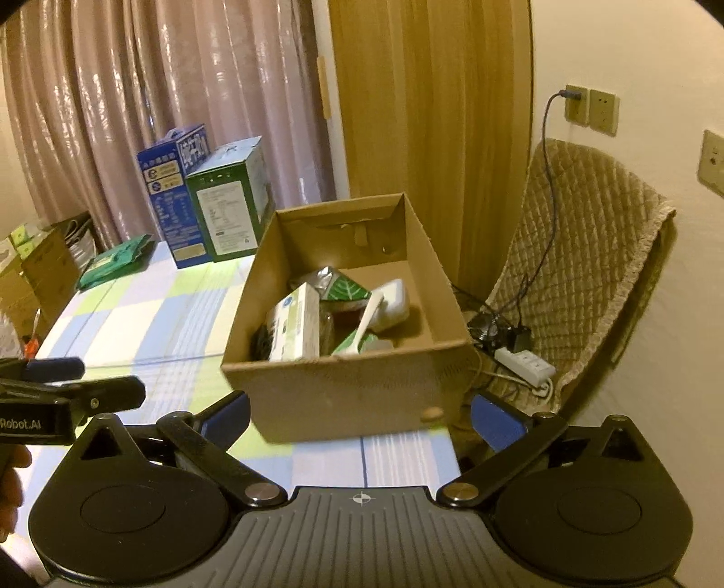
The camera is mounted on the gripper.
> Compute the depth of the spot at (392, 315) in camera coordinates. Measure in centimetres. Answer in a sentence.
The camera is 42.9 cm from the spot at (392, 315).
> Tell me whether the spot at (284, 363) is closer to the camera than the spot at (503, 109). (yes/no)
yes
> Looking from the camera, how much further away is the spot at (125, 329) than the spot at (420, 435)? Measure in centimetres. Tell me briefly.
Estimated 19.7 cm.
> Is the spot at (266, 94) less than 60 cm from the camera? (yes/no)
no
> If you measured straight from the spot at (125, 329) to the spot at (392, 315) with a ruler, what would you get? Measure in centimetres. Tell me briefly.
Best guess: 50.7 cm.
> What distance is the spot at (203, 348) from the camera at? Measure in centimetres. Answer in a sentence.
It's about 48.5 cm away.
> If I drew a straight line from the spot at (420, 435) to the spot at (284, 363), how long would it be? Measure in centimetres. Tell me briefly.
About 17.3 cm.
> What distance separates the spot at (266, 94) from the spot at (503, 109)? Measure in centimetres. Tell me briefly.
Roughly 105.8 cm.
